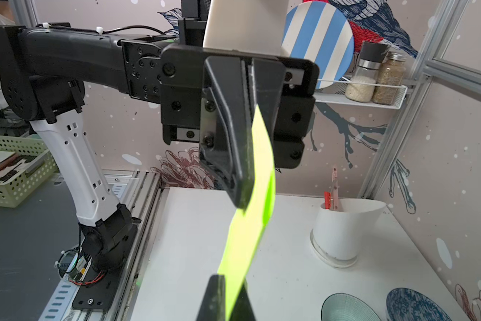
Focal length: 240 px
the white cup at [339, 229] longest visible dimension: 16 centimetres.
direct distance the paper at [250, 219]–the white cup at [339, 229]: 54 centimetres.
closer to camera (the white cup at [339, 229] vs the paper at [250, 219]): The paper.
